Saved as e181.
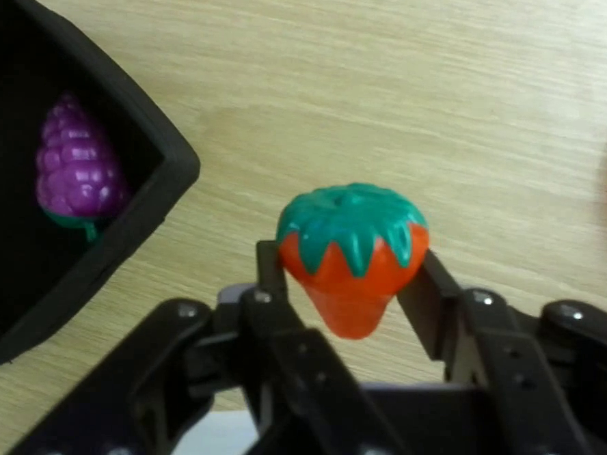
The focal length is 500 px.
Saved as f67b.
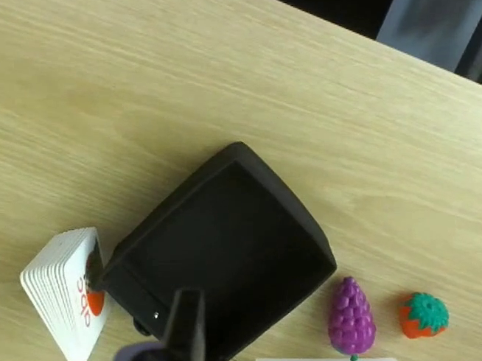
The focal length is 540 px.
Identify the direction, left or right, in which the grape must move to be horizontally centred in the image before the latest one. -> Right
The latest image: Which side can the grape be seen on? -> Right
